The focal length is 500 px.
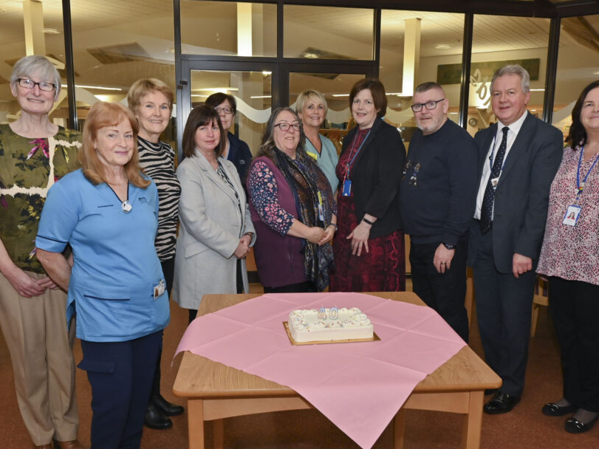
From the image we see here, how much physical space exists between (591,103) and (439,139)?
0.74 metres

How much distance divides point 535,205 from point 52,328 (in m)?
2.28

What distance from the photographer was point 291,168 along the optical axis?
2636 mm

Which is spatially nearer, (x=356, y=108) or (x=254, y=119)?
(x=356, y=108)

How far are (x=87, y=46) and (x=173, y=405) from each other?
12.6ft

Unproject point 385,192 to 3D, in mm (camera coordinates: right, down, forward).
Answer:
(464, -174, 2681)

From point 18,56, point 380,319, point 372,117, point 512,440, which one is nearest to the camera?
point 380,319

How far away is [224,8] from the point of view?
5.06 m

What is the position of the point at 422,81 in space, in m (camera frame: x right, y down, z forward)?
(1.35, -1.57, 5.40)

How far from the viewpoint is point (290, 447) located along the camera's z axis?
235 centimetres

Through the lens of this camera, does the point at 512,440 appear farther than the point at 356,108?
No

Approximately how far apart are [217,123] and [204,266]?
2.36 ft

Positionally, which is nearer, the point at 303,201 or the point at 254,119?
the point at 303,201

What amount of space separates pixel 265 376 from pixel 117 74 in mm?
4564

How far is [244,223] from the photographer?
2637 millimetres

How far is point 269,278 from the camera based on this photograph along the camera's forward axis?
2.65m

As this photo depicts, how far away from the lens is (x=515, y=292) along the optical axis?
2.58 metres

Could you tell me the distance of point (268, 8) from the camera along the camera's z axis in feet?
16.7

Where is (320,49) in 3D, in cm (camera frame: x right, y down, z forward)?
(22, -183, 518)

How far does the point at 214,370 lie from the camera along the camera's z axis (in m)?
1.42

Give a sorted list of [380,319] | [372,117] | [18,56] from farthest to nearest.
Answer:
1. [18,56]
2. [372,117]
3. [380,319]

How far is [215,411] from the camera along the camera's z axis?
1385 mm

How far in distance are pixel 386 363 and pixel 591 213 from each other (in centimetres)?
147
